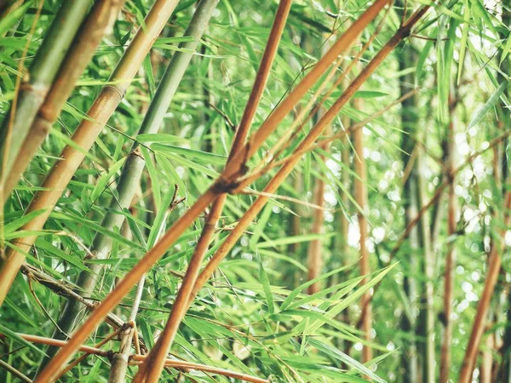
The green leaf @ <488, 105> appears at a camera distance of 150 cm.
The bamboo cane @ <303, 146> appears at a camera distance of 122 cm.
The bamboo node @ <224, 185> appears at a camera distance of 108 cm.
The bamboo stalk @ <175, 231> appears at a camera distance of 106 cm.
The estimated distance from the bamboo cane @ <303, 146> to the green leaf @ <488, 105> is 46 cm.
